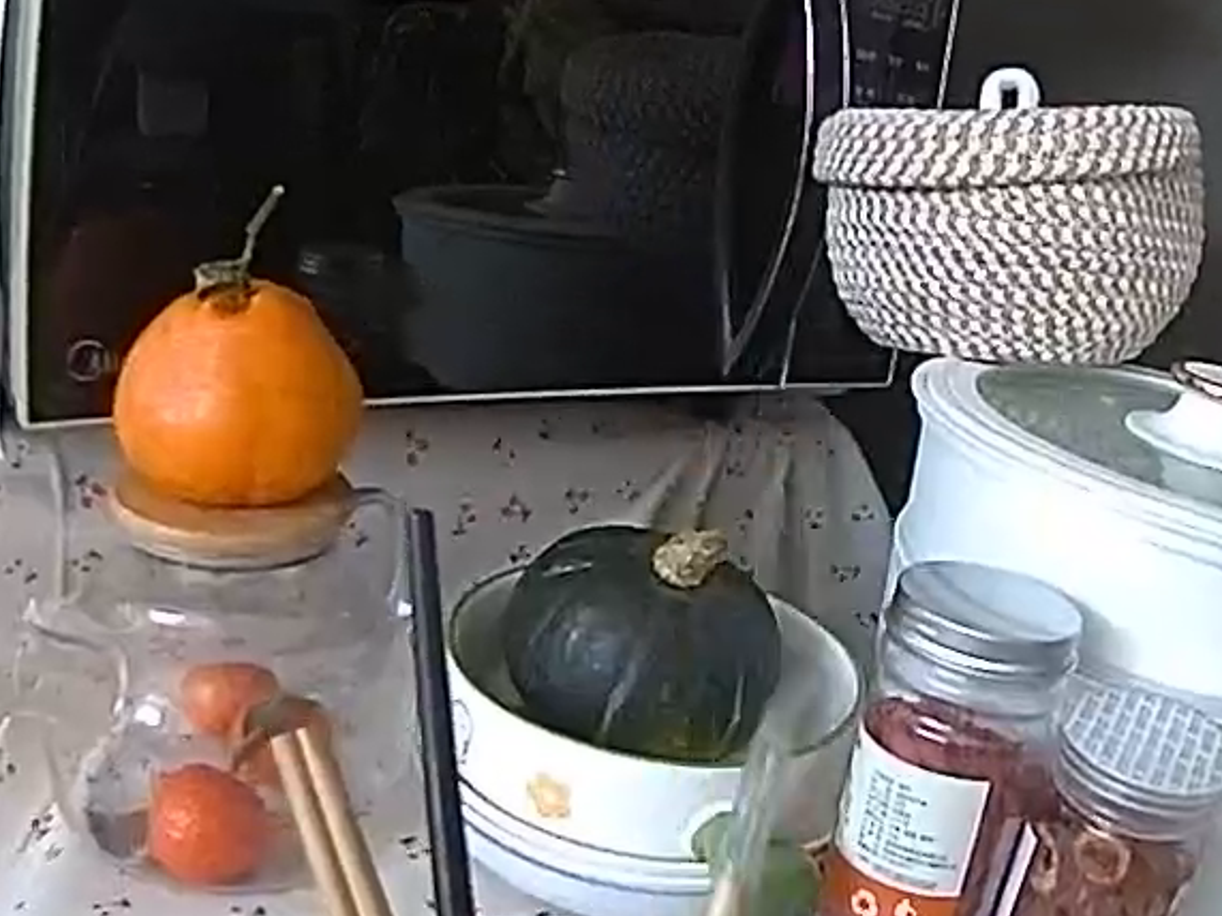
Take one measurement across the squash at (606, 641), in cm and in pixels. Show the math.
Real size ~ 9.5 cm
Endpoints: (504, 634), (782, 655)
Apparent size = sqrt((782 - 504)**2 + (655 - 634)**2) = 279 px
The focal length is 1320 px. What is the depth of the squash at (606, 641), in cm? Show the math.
Depth = focal length * real size / apparent size = 1320 * 9.5 / 279 = 44.9 cm
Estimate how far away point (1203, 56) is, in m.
0.670
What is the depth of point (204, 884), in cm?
41.6
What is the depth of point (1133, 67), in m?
0.713
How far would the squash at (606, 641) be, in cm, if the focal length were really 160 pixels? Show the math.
Depth = focal length * real size / apparent size = 160 * 9.5 / 279 = 5.4 cm
